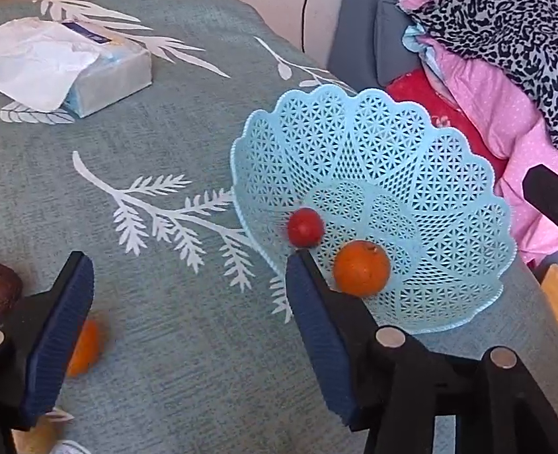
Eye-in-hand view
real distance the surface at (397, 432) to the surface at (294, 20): 1545 mm
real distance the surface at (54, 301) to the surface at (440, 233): 295 mm
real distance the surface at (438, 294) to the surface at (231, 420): 161 mm
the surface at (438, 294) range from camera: 273 mm
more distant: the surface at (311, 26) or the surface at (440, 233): the surface at (311, 26)
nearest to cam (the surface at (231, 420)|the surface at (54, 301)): the surface at (54, 301)
